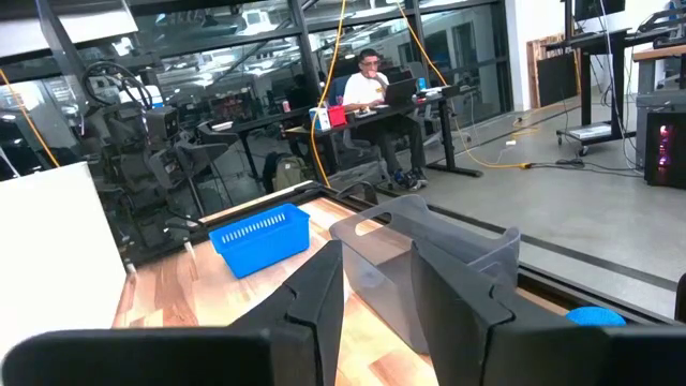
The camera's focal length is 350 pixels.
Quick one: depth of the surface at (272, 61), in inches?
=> 158.2in.
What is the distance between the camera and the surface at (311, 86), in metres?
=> 4.151m.
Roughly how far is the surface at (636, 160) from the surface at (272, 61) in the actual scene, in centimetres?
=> 361.9cm.
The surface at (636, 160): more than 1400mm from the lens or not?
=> Yep.
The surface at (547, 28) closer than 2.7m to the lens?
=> Nope.
